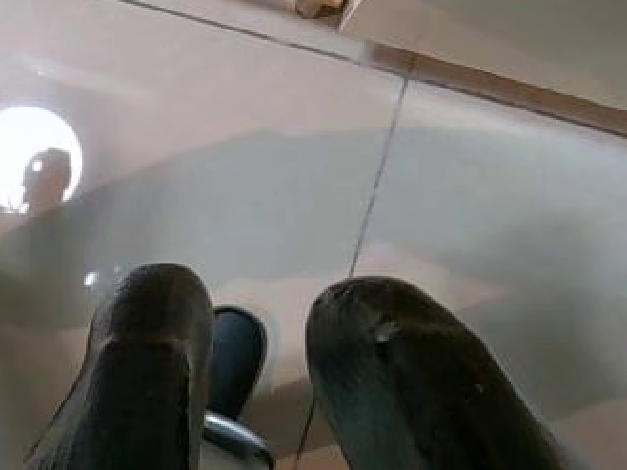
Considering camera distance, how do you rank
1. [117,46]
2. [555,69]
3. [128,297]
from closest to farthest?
1. [128,297]
2. [555,69]
3. [117,46]

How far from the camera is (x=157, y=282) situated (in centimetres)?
8.4

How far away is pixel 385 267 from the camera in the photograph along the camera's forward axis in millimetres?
657

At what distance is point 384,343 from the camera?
8.0cm

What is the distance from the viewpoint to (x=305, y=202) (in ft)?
2.132

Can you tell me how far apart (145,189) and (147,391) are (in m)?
0.587

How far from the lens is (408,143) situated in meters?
0.658

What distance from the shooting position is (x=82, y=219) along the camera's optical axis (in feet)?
2.066

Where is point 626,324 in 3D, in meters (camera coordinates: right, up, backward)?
(0.256, -0.075, -0.681)

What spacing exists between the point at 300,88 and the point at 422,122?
10.5 cm

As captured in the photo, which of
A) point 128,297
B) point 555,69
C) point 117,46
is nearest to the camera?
point 128,297

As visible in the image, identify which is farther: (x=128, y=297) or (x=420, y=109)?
(x=420, y=109)

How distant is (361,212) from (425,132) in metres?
0.085

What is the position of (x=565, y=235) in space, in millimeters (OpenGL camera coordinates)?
(205, 0, -673)

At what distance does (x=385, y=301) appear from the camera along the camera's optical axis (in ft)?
0.294

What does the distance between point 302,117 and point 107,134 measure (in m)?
0.162

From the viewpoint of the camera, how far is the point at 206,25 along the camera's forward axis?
2.085ft

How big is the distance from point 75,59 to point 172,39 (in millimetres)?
83

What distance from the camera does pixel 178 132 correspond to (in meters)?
0.636

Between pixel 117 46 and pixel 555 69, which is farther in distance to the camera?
pixel 117 46

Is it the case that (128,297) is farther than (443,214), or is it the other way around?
(443,214)

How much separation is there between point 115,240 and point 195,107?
13.0 centimetres

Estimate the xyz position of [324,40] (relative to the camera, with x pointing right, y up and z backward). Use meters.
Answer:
(0.008, 0.160, -0.648)
